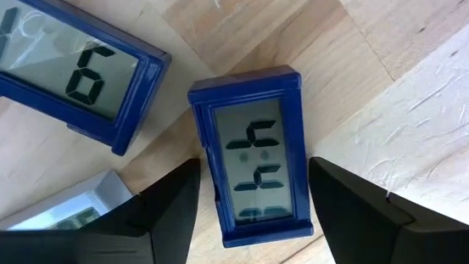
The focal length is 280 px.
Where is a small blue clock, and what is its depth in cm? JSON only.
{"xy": [256, 159], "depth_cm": 9.7}
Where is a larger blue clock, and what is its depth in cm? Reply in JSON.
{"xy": [58, 56], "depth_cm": 8.3}
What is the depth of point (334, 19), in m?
0.096
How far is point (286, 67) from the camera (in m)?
0.095
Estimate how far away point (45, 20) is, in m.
0.080
